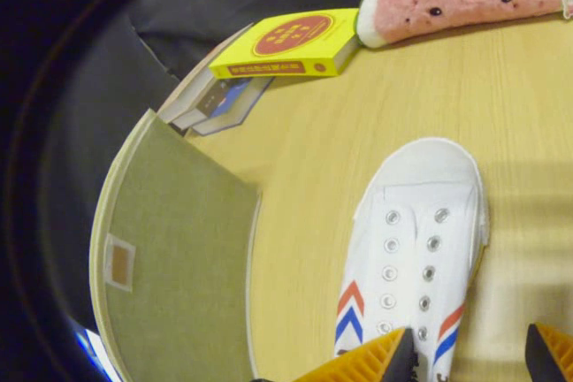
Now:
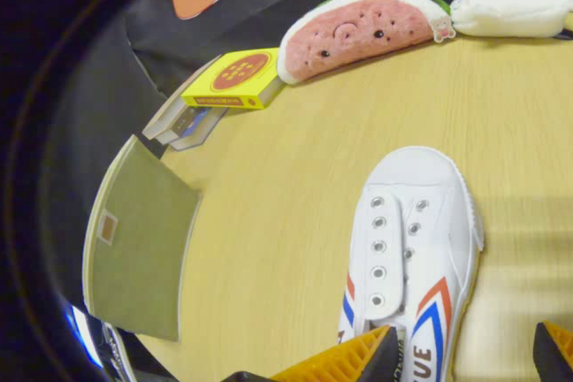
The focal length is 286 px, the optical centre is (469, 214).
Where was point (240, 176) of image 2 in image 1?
[329, 163]
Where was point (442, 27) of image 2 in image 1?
[570, 4]
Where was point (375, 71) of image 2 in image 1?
[501, 39]
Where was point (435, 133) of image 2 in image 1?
out of view
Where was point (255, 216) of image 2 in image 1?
hidden
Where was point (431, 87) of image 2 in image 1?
out of view
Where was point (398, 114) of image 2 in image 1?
out of view
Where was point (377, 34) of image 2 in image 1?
out of view
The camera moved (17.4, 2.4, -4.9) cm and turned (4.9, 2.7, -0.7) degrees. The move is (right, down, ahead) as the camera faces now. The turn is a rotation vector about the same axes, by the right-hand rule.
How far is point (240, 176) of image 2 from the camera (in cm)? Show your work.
Match in image 1: (329, 163)
Lens distortion: too large to triangulate
Depth ≈ 30.4 cm
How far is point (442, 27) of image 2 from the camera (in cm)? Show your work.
Match in image 1: (570, 4)
Lens distortion: too large to triangulate
Depth ≈ 34.8 cm
